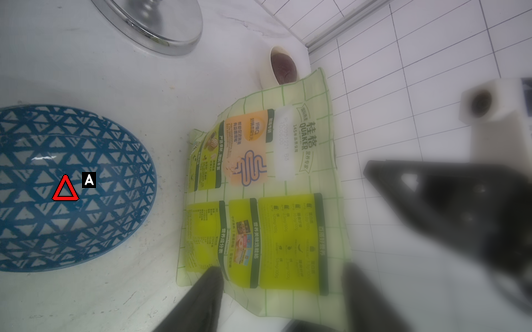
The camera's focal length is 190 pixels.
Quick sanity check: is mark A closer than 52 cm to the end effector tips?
Yep
